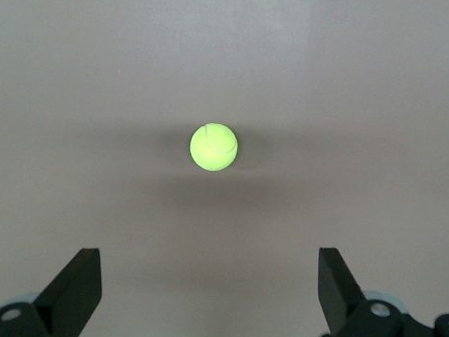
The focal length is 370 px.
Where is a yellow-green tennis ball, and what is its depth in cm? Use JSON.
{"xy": [213, 142], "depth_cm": 46.4}
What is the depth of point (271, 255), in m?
0.578
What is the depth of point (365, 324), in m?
0.099
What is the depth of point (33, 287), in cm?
58.4
